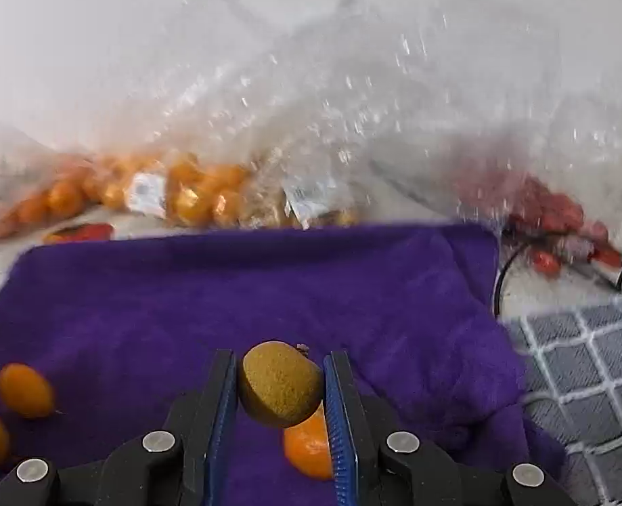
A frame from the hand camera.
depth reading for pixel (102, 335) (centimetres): 25.7
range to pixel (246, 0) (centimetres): 35.1
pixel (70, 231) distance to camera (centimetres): 37.6
